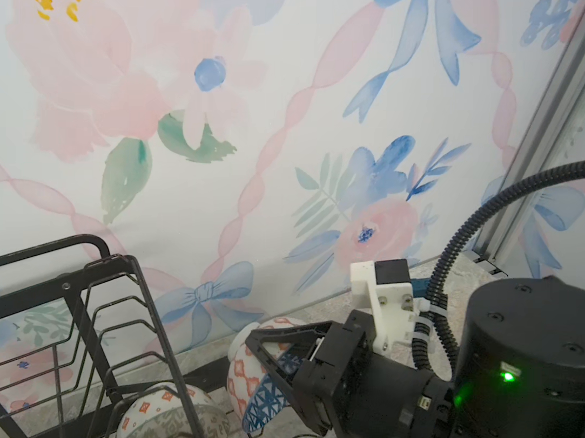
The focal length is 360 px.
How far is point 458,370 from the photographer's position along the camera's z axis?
20.5 cm

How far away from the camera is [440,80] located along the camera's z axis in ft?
1.63

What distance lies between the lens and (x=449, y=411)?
22.9cm

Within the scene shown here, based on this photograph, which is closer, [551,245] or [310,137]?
[310,137]

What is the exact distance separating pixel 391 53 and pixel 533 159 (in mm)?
319

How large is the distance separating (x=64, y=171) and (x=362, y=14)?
0.32 metres

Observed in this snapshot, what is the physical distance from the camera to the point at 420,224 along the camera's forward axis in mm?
630

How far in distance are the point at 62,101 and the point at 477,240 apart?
0.68m

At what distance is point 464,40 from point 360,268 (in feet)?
0.98

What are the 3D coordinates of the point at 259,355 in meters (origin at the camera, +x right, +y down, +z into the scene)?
(-0.029, 0.110, 0.305)

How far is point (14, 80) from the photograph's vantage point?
25.5cm

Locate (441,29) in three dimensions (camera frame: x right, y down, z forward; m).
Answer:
(0.150, -0.188, 0.460)

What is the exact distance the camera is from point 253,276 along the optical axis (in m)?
0.50

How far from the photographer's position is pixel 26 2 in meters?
0.24

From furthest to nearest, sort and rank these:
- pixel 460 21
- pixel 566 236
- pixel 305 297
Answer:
1. pixel 566 236
2. pixel 305 297
3. pixel 460 21

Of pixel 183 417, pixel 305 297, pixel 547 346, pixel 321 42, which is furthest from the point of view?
pixel 305 297

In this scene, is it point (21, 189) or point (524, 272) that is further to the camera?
point (524, 272)

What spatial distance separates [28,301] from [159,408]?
143mm

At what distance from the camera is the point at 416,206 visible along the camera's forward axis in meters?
0.60

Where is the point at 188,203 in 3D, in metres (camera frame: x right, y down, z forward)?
(-0.117, -0.016, 0.392)

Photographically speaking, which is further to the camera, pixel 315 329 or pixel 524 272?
pixel 524 272

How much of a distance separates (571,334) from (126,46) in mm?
330

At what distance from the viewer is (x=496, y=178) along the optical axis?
661 millimetres
